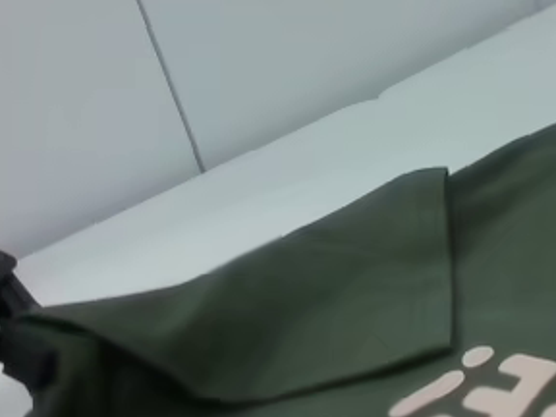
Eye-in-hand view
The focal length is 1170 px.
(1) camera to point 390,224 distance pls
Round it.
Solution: approx. 65 centimeters
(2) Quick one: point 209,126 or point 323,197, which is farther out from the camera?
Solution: point 209,126
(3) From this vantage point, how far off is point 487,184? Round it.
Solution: approx. 68 centimeters
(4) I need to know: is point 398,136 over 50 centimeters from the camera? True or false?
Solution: true
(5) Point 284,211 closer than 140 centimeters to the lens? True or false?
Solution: true
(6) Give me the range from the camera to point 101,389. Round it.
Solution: approx. 54 centimeters
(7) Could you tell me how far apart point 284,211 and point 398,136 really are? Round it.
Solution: approx. 13 centimeters
